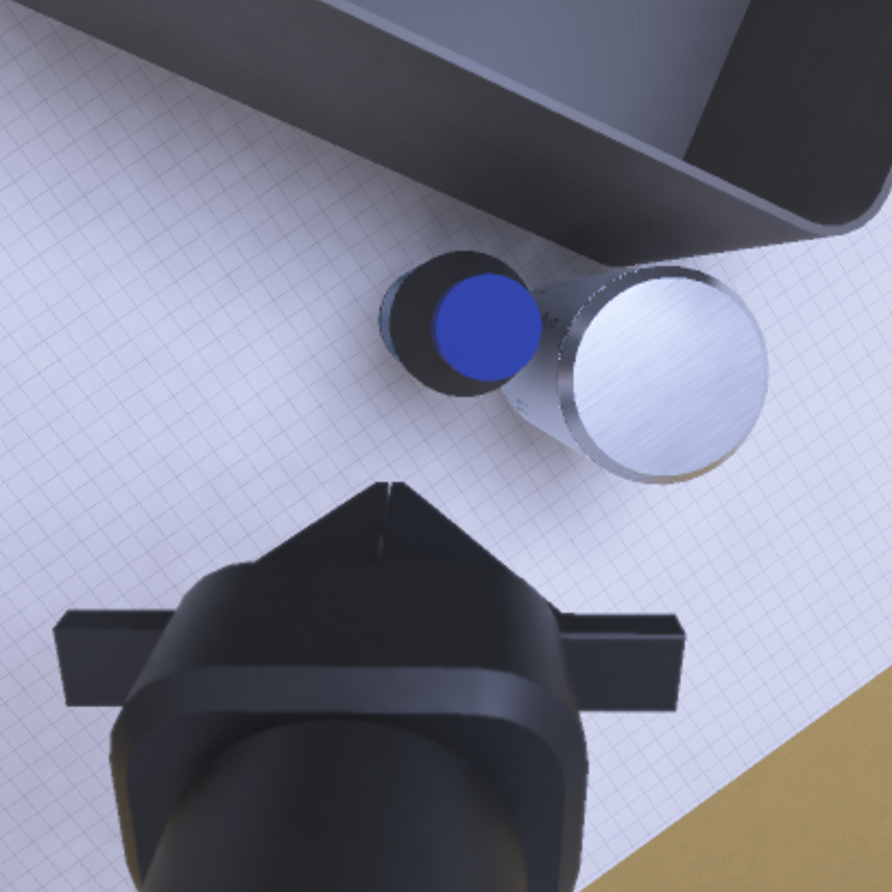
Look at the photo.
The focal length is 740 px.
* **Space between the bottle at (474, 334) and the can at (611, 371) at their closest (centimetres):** 0.7
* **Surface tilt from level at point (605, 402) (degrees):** 0
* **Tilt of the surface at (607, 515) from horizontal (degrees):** 0
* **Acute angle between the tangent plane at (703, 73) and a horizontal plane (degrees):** 1
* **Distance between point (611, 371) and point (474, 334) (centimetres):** 6.0
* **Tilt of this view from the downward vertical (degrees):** 13
